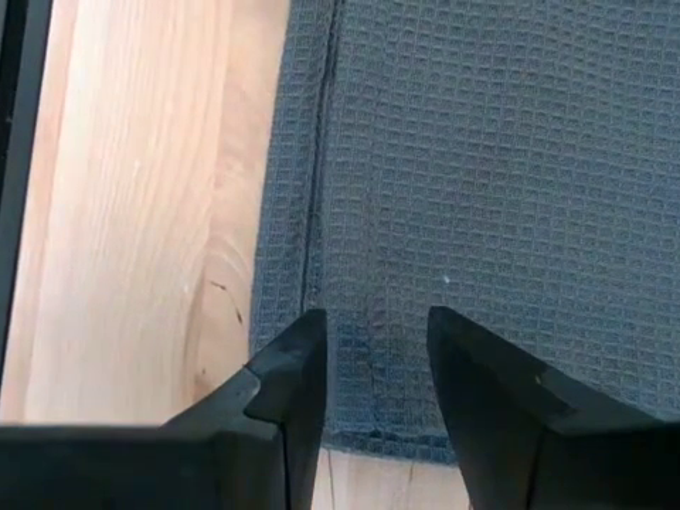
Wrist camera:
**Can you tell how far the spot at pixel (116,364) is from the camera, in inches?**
4.9 in.

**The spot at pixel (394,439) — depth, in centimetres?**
11.8 cm.

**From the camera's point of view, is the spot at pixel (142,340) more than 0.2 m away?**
No.

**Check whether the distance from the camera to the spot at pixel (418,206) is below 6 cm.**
No.

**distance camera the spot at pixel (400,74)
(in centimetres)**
12.4 cm.

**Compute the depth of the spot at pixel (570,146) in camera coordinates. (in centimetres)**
12.5 cm.

